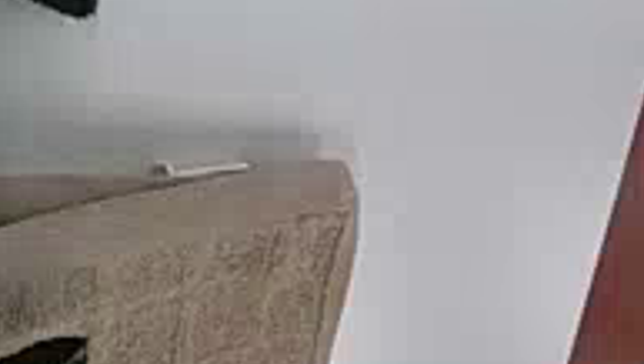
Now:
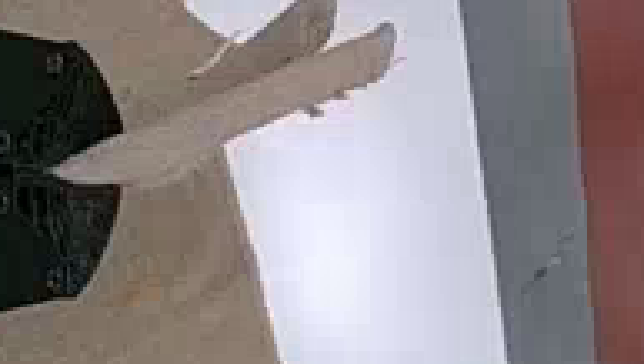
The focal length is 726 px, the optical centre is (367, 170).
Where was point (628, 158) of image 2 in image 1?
out of view
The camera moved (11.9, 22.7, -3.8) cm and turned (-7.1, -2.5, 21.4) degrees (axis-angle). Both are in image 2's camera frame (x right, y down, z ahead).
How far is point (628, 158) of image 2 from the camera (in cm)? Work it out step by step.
In image 1: out of view, so can't triangulate
Depth by eye ~ 275.8 cm
